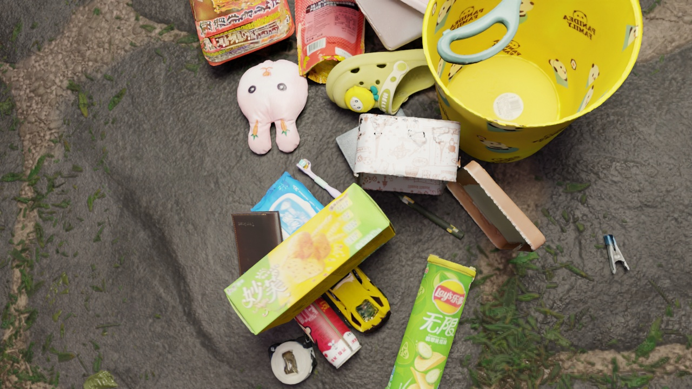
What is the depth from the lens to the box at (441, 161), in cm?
67.6
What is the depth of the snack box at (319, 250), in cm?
65.3
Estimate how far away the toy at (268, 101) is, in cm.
83.4
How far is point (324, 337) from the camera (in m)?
0.725
